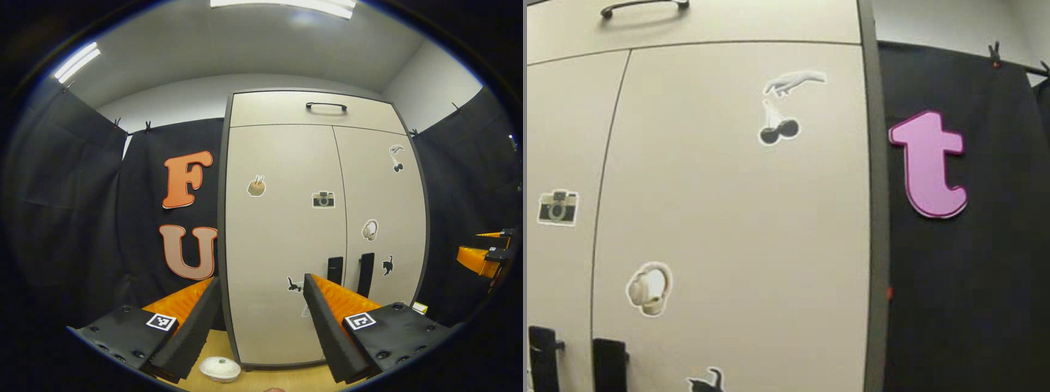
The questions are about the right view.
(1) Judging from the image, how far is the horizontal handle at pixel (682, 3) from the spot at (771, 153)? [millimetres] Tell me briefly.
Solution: Close to 268mm.
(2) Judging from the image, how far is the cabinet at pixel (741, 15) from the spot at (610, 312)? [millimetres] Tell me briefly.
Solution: Close to 409mm.
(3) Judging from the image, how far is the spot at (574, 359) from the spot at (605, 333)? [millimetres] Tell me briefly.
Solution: Close to 54mm.
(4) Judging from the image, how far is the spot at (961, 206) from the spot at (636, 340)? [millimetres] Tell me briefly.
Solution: Close to 773mm.
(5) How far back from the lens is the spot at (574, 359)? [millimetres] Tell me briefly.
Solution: It's 319mm away.
